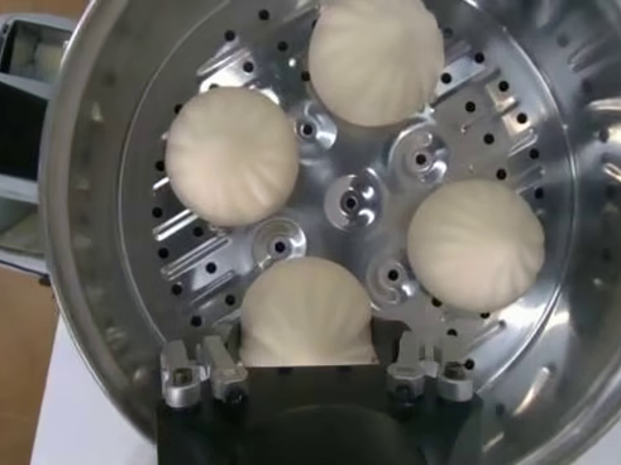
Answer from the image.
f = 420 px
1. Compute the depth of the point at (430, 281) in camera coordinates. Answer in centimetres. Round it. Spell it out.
Twenty-three centimetres
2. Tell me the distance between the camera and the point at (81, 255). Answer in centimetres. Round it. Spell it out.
Twenty centimetres
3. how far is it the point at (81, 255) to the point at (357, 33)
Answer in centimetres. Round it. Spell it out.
Eighteen centimetres
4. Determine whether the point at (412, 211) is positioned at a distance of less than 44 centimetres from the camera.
Yes
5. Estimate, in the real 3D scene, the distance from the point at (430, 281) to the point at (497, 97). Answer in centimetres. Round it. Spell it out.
Twelve centimetres
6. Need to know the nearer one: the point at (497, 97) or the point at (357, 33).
The point at (357, 33)
